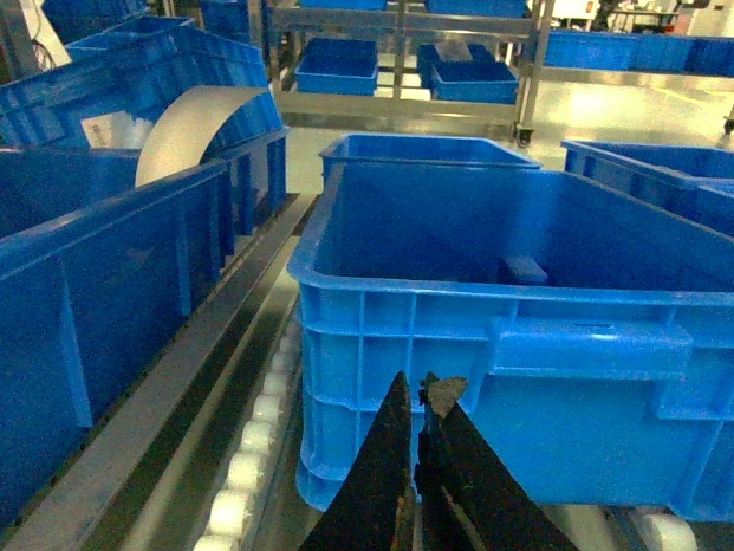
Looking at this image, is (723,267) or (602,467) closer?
(602,467)

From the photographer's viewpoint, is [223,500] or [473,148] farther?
[473,148]

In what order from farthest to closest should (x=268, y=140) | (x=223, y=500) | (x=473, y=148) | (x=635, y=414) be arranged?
1. (x=473, y=148)
2. (x=268, y=140)
3. (x=223, y=500)
4. (x=635, y=414)

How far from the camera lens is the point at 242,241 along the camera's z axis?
0.784 metres

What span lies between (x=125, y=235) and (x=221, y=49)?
1.630 feet

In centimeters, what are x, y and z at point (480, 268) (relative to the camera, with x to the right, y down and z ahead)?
(16.3, -0.9, 67.8)

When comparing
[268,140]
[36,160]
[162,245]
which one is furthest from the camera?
[268,140]

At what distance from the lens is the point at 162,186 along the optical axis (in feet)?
1.457

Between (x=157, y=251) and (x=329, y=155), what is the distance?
1.017 feet

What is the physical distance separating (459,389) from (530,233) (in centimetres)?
60.9

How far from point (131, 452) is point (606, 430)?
31.0 centimetres

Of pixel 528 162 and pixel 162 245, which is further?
pixel 528 162

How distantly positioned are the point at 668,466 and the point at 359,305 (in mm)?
225

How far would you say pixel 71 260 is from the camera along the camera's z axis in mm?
320

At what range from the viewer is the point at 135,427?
350mm

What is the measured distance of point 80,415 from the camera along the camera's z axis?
0.354m

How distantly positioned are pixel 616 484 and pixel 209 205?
1.674ft

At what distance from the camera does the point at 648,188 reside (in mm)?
704

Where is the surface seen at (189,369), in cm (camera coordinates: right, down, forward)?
(-15.6, 8.3, 42.4)

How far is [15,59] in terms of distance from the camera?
849 mm

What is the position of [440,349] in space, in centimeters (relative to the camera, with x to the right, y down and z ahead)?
(4.0, 4.0, 25.8)

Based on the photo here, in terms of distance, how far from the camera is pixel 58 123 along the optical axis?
663mm

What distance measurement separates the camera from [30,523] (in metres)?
0.273
